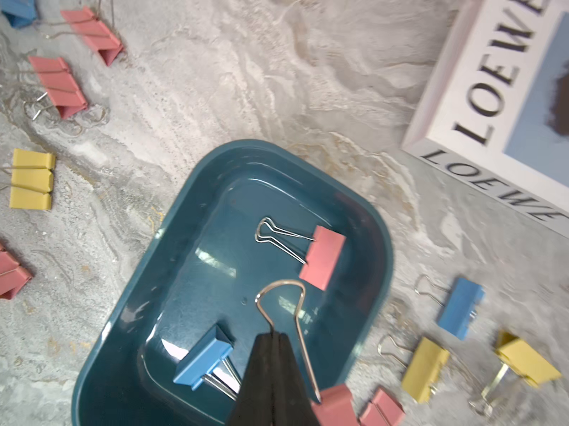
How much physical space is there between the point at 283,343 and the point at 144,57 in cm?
28.4

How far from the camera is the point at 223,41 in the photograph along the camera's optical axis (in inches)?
9.61

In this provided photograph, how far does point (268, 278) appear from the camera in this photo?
234 millimetres

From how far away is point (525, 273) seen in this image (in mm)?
260

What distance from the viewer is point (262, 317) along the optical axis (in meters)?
0.23

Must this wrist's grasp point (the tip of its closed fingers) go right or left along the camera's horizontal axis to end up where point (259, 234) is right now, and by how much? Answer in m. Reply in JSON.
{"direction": "left", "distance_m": 0.022}

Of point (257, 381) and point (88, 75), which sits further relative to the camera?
point (88, 75)

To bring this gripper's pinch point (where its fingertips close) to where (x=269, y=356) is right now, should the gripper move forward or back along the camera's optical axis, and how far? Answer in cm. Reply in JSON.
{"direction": "back", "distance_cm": 1.8}

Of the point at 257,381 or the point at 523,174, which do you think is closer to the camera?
the point at 257,381

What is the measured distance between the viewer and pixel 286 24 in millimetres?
250

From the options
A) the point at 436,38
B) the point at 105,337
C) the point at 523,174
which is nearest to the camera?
the point at 105,337

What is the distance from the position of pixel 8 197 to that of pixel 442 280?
0.44 m

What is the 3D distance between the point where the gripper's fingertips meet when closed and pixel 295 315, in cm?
14.6

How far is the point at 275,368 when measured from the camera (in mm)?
73

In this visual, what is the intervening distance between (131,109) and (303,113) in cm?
17.4

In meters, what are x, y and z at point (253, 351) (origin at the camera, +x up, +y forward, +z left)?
(-0.043, 0.080, 0.011)

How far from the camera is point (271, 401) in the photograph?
6.2 cm

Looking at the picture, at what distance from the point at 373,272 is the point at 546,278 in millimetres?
211

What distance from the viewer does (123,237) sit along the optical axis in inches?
8.97

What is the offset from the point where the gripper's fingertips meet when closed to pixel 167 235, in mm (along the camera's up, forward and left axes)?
(34, 78, 84)

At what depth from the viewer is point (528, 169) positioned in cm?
22.0

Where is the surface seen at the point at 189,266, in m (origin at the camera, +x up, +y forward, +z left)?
(-0.048, 0.226, 0.092)

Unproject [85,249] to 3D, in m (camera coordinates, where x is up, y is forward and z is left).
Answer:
(-0.034, 0.225, 0.195)

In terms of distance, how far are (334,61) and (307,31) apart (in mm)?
42

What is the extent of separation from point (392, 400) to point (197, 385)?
0.18m

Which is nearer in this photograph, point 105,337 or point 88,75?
point 105,337

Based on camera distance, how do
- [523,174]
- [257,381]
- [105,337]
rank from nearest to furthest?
[257,381]
[105,337]
[523,174]
